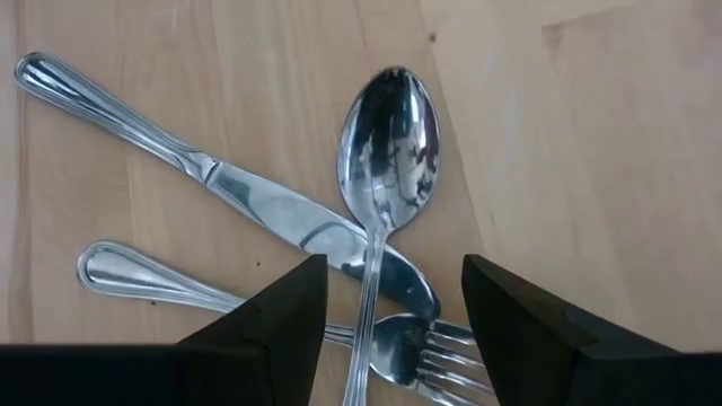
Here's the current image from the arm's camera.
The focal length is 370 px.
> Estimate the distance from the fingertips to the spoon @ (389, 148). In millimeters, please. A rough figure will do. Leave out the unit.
44
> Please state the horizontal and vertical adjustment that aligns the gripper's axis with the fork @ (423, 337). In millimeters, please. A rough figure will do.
right by 11, down by 36
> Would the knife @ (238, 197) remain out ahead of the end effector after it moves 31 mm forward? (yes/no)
yes
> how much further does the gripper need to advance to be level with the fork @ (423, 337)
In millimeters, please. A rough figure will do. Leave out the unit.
12
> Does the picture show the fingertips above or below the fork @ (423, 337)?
above
